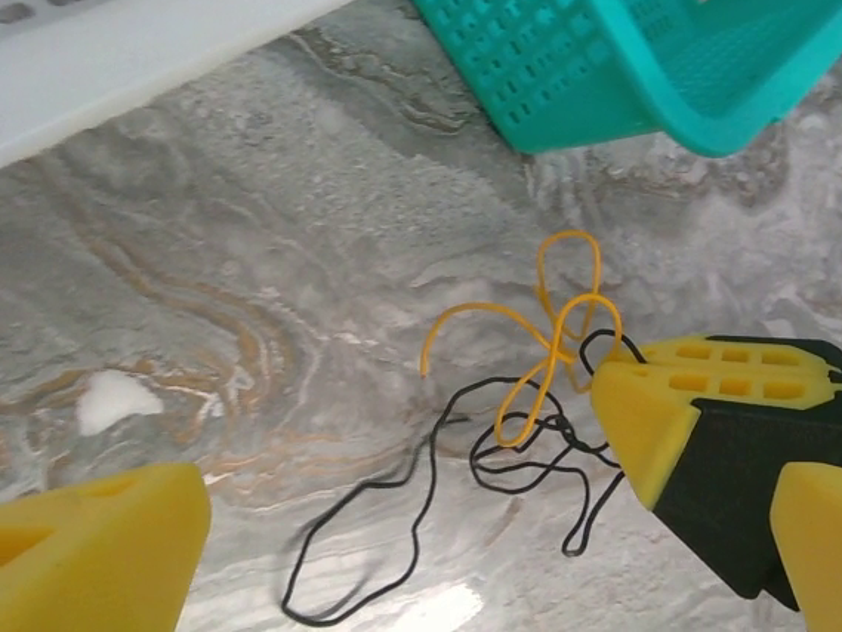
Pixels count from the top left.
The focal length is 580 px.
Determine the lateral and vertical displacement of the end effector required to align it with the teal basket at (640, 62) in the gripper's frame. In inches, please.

The in-plane displacement from the gripper axis to the teal basket at (640, 62) amounts to 1.8 in to the right and 2.2 in up.

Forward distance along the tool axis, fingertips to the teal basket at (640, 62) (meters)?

The teal basket at (640, 62) is 0.117 m ahead.

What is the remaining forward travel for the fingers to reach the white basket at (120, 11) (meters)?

Around 0.039 m to go.

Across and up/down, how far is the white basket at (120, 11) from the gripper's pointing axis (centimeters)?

The gripper should go 6.3 cm to the left and 7.0 cm up.

